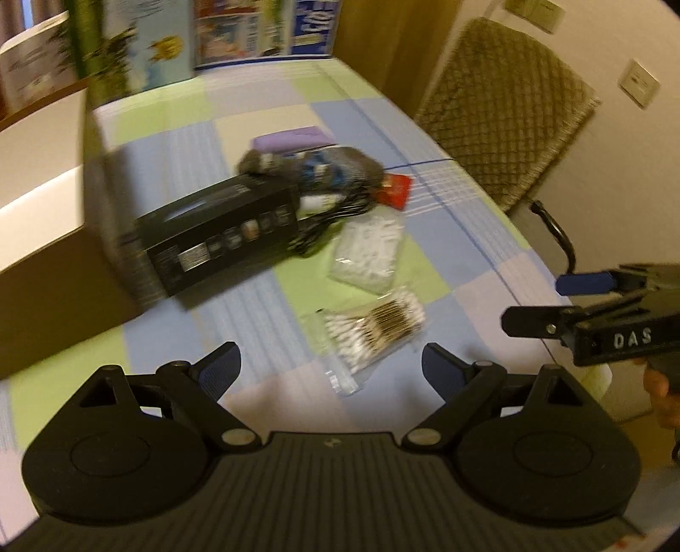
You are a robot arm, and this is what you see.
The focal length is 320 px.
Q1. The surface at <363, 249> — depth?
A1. About 27.5 cm

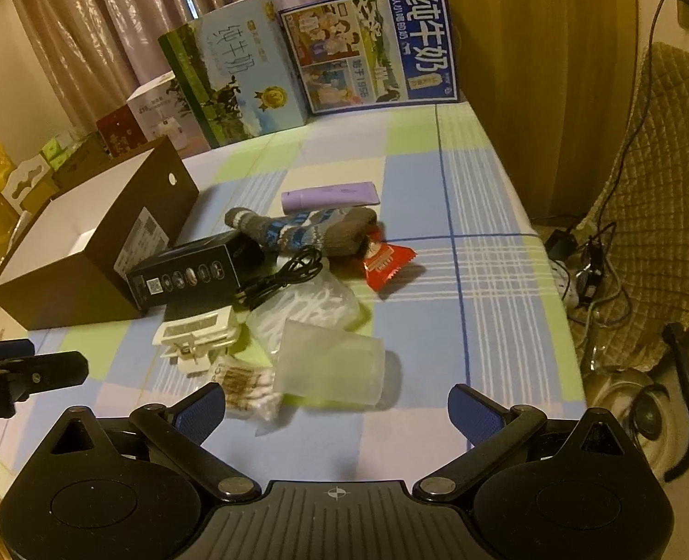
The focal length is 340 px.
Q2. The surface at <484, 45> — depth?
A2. About 52.4 cm

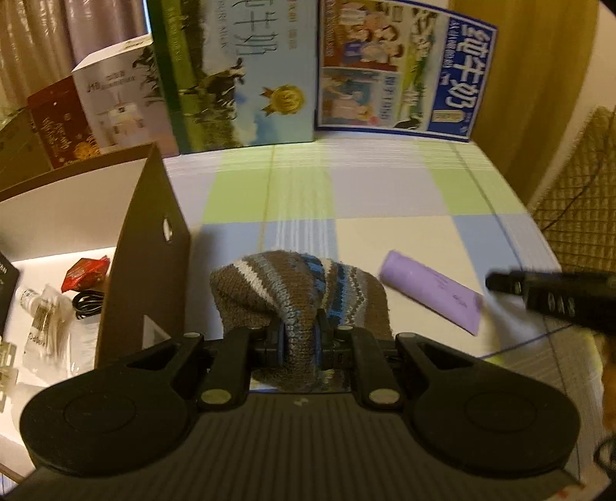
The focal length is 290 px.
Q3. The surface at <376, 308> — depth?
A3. About 19.5 cm

